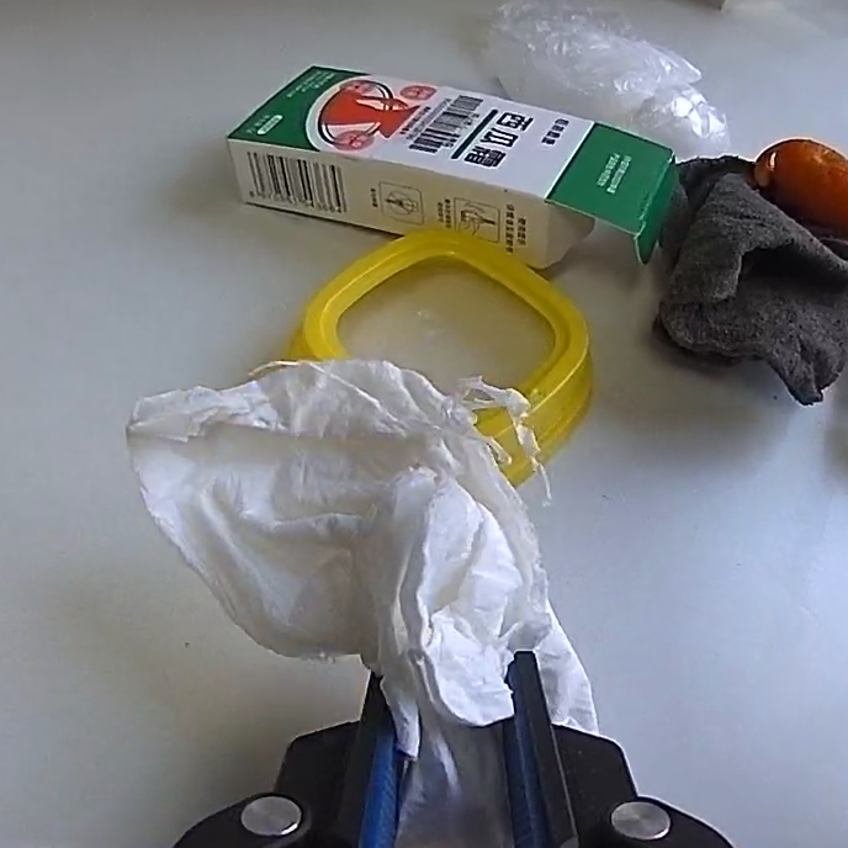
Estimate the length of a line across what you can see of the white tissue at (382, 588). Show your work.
Real size ≈ 4.6 cm
Edges: (291, 655), (514, 492)
Apparent size = √((514 - 291)² + (655 - 492)²) = 276 px
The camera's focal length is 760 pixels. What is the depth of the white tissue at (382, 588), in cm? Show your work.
Depth = focal length · real size / apparent size = 760 · 4.6 / 276 = 12.7 cm
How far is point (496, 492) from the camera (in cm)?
12.6
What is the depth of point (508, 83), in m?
0.237
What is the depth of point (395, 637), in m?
0.103
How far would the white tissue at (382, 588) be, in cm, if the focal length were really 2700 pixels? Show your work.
Depth = focal length · real size / apparent size = 2700 · 4.6 / 276 = 45.0 cm
